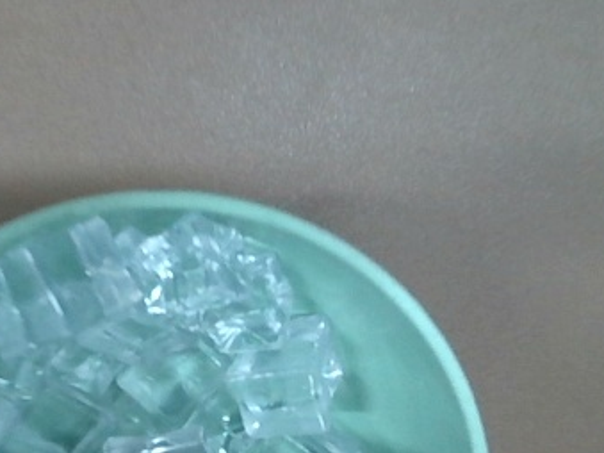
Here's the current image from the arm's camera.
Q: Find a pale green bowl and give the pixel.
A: (430, 380)
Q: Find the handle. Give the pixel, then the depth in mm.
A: Not in view
